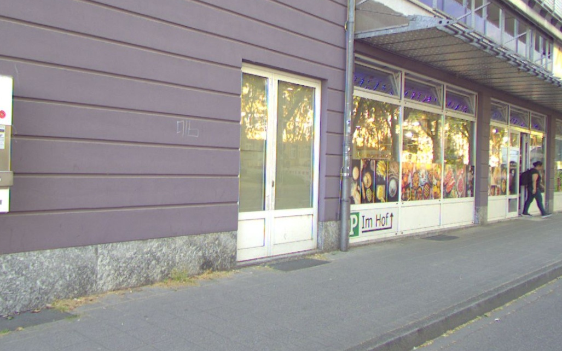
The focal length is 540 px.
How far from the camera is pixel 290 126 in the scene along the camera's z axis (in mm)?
7644

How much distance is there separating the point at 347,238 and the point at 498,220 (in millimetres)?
7362

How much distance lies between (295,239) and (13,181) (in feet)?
14.9

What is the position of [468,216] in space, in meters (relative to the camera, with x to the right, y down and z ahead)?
(4.08, 0.88, 13.22)

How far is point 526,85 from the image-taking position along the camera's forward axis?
560 inches

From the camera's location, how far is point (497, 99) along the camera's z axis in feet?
49.7

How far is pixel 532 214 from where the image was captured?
16661 millimetres

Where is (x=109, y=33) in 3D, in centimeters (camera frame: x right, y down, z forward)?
(-163, -131, 496)

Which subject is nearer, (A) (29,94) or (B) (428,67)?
(A) (29,94)

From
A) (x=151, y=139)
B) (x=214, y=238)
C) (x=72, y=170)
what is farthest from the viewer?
(x=214, y=238)

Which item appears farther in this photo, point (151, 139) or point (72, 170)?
point (151, 139)

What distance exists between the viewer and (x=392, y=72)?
10.6 m

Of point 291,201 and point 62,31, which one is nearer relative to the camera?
point 62,31

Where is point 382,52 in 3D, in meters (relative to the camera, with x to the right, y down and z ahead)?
(1.63, -1.96, 9.44)

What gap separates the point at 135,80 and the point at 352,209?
458cm

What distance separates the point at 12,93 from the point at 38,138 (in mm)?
553

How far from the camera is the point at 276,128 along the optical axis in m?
7.32

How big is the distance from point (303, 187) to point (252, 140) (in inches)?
51.9

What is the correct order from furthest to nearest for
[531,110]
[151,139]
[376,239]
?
[531,110], [376,239], [151,139]

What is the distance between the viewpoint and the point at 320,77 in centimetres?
813

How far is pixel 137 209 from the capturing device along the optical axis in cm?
528

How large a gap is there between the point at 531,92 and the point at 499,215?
4404 millimetres

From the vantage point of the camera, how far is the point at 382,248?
29.0 ft
